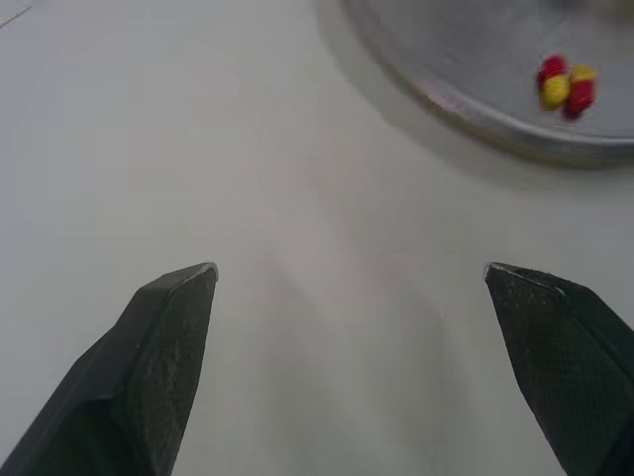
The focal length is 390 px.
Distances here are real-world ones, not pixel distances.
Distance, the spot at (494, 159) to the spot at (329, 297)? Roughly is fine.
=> About 0.08 meters.
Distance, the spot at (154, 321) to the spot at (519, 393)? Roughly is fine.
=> About 0.10 meters.
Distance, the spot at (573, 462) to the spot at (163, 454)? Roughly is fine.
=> About 0.07 meters.
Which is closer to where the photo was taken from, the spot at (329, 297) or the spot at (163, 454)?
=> The spot at (163, 454).
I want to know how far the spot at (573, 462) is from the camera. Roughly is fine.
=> About 0.07 meters.
